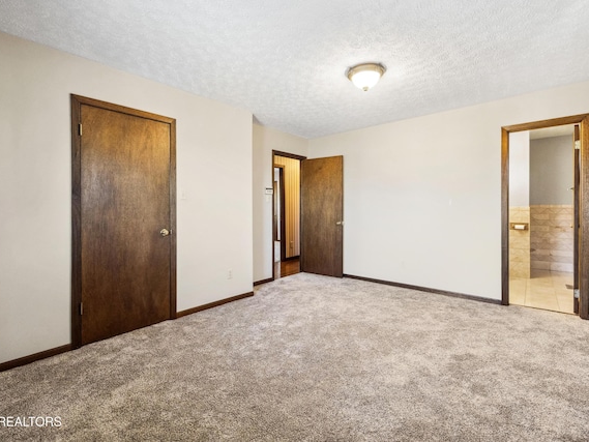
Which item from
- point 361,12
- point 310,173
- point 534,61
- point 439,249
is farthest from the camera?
point 310,173

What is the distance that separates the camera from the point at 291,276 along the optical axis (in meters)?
5.32

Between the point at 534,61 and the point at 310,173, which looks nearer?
the point at 534,61

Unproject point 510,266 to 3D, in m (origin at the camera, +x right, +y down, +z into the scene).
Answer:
(3.93, 0.83, 5.36)

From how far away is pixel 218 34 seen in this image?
228 centimetres

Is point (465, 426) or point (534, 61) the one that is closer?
point (465, 426)

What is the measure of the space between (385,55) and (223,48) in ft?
4.54

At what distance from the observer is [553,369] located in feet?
7.12

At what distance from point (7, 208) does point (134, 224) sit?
92 cm

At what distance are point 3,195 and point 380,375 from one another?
3.08m

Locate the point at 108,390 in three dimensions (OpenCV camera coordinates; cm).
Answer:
(-123, 112, 198)

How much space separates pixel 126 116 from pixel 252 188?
184cm

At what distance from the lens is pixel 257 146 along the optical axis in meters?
4.77

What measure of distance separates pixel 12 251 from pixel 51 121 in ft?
3.51

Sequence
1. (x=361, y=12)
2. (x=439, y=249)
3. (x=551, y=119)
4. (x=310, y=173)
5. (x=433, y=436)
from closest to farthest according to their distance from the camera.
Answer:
(x=433, y=436), (x=361, y=12), (x=551, y=119), (x=439, y=249), (x=310, y=173)

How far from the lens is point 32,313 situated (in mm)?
2406

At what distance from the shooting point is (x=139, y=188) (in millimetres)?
3025

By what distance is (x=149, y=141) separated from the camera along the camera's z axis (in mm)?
3088

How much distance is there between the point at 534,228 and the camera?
6.00m

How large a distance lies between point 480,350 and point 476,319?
0.81 m

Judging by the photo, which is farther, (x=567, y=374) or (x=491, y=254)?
(x=491, y=254)

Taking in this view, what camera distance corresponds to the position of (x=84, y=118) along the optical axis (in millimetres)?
2660

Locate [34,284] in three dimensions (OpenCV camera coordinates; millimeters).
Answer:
(-2069, 503, 2412)
